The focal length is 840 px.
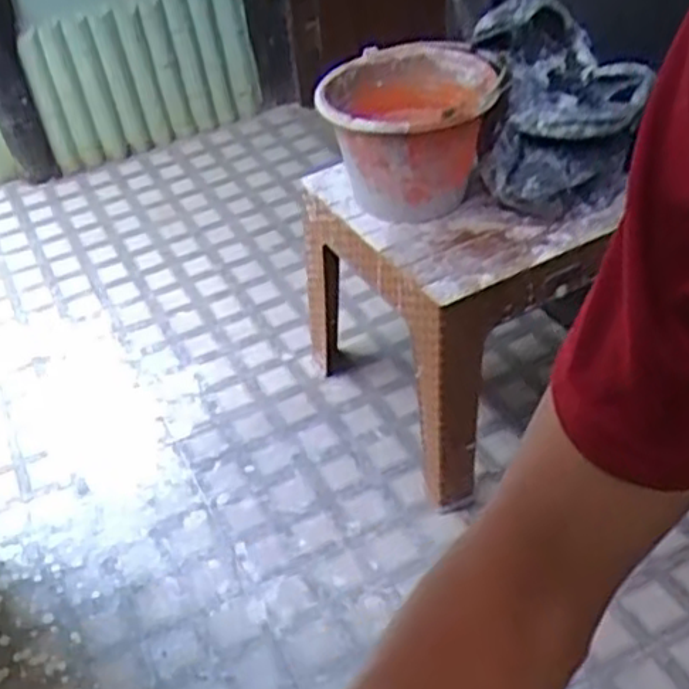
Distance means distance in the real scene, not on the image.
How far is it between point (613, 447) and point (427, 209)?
105.6 centimetres

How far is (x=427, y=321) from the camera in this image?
1254 millimetres

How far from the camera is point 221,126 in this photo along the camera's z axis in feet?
7.251

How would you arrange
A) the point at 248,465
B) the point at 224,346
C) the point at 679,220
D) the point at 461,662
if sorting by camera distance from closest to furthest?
the point at 679,220
the point at 461,662
the point at 248,465
the point at 224,346

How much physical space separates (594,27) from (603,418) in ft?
3.766

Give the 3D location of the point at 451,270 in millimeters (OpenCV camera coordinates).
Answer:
(156, -108, 1246)

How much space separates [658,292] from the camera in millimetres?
271

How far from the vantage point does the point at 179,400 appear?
1.657m

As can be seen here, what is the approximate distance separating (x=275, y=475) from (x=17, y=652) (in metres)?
0.522

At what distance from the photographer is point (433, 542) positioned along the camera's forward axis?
4.726 feet

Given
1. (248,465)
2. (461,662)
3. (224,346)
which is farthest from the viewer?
(224,346)

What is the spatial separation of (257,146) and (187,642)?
1346mm

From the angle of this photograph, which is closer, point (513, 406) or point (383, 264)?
point (383, 264)

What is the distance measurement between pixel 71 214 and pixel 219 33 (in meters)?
0.546

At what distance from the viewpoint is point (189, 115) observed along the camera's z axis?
212.8cm

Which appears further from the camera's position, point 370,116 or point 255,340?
point 255,340

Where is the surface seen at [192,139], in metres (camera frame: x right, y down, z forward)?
(-0.395, -0.530, 2.194)

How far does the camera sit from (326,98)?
121.0 centimetres

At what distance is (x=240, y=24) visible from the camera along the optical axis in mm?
1858

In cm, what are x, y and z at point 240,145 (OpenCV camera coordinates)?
(-27.0, -51.4, 219.7)

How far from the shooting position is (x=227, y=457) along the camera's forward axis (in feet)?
5.121

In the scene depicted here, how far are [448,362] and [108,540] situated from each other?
667mm

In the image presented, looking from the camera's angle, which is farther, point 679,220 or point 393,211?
point 393,211
